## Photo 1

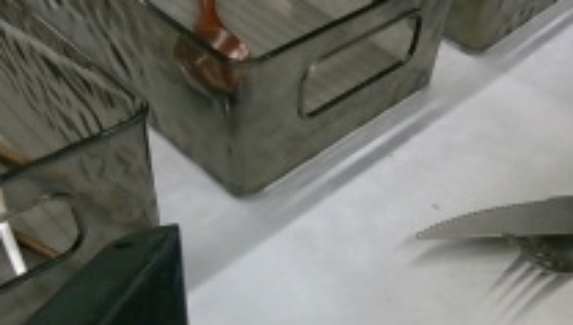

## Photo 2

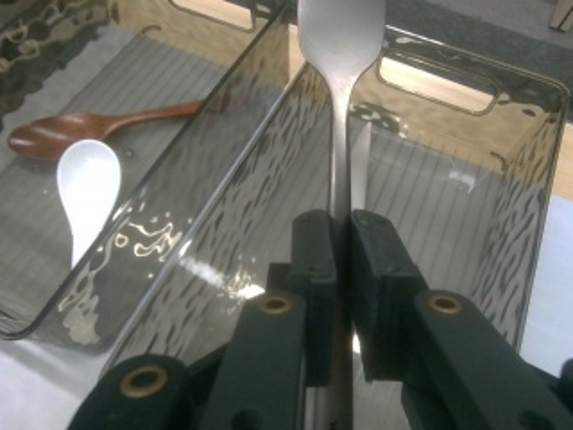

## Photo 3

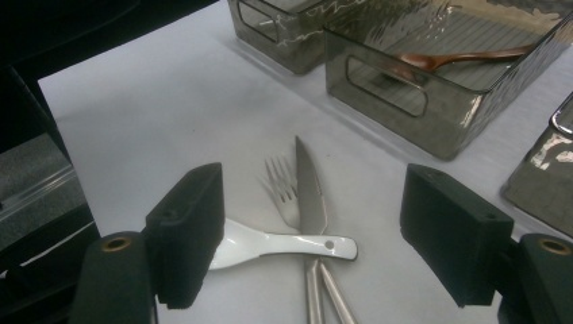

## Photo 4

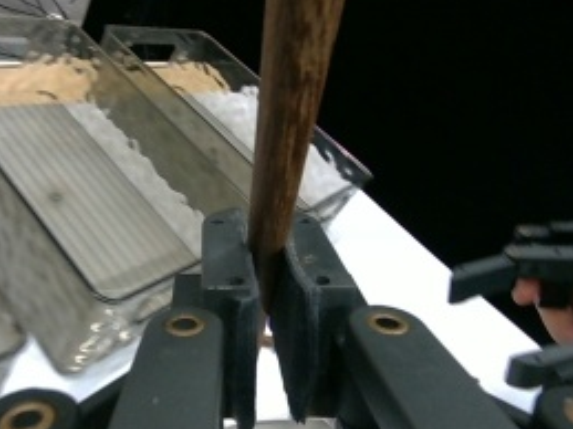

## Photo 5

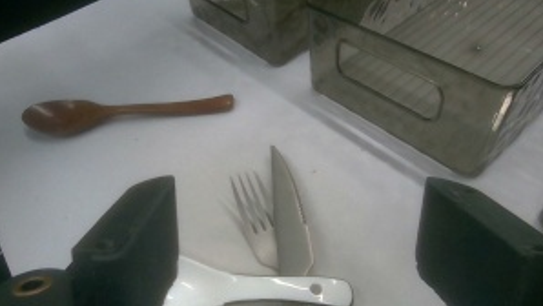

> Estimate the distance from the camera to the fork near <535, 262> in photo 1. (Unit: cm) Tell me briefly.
Looks like 26.2 cm.
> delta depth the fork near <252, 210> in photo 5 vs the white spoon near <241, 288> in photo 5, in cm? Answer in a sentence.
The fork near <252, 210> in photo 5 is farther by 5.3 cm.
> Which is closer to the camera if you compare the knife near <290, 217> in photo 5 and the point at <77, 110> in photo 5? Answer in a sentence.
The knife near <290, 217> in photo 5 is nearer the lens.
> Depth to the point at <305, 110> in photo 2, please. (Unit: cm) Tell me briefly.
27.1 cm from the camera.
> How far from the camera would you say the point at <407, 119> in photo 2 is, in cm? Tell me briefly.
Somewhere near 30.1 cm.
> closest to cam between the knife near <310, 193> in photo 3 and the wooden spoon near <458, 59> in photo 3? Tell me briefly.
Closer: the knife
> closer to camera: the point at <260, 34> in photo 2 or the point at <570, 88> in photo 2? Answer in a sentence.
That would be the point at <260, 34> in photo 2.
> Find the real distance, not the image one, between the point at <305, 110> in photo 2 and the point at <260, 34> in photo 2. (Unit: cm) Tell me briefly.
Best guess: 5.6 cm.
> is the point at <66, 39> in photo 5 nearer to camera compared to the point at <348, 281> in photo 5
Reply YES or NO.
NO
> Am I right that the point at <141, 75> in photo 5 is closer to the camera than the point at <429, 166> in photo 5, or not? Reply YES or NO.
NO
